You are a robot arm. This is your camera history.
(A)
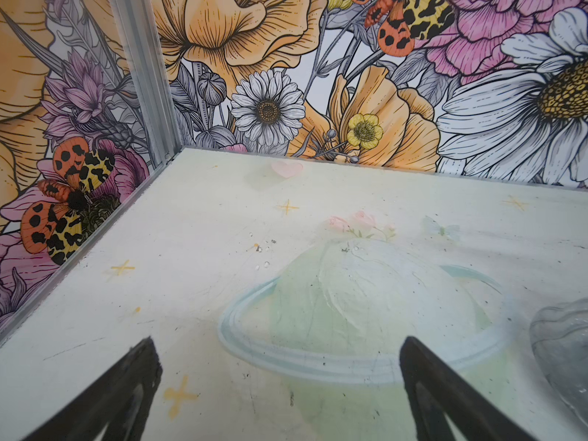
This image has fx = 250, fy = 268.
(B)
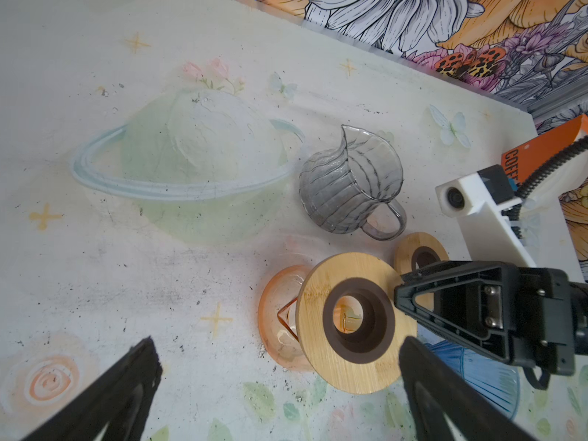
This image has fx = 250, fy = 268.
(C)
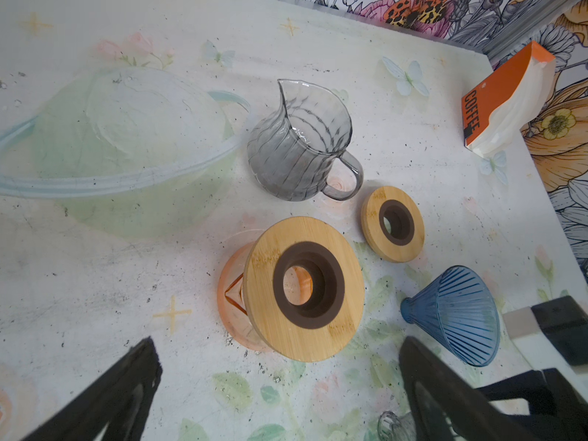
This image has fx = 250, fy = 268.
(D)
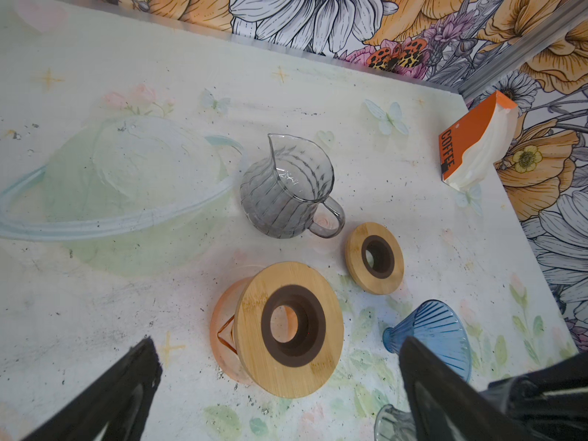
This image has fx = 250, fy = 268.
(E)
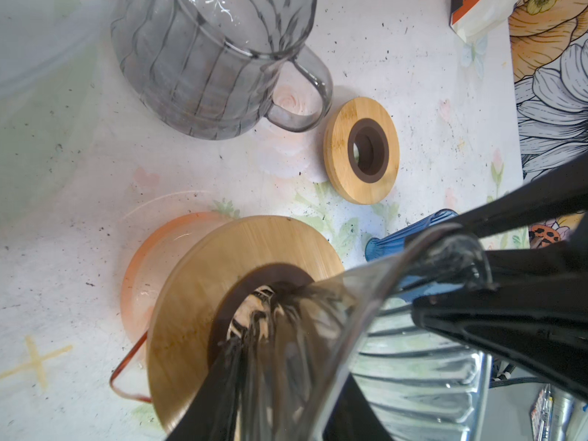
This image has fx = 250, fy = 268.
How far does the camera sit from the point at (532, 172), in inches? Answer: 24.2
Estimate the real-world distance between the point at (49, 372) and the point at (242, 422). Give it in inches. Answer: 5.8
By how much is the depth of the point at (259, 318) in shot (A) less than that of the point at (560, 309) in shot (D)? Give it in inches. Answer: 16.9
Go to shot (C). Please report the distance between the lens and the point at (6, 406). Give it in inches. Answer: 6.9
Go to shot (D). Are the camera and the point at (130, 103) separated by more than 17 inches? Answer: nope
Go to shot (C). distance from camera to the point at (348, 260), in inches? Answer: 8.3
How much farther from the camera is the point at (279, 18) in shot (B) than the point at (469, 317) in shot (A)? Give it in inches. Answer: 6.4
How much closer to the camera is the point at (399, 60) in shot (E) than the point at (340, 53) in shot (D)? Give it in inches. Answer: 9.1
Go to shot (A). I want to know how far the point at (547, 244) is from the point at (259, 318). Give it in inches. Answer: 13.7
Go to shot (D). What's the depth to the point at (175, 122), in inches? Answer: 12.9
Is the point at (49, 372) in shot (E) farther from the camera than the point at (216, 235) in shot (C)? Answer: nope
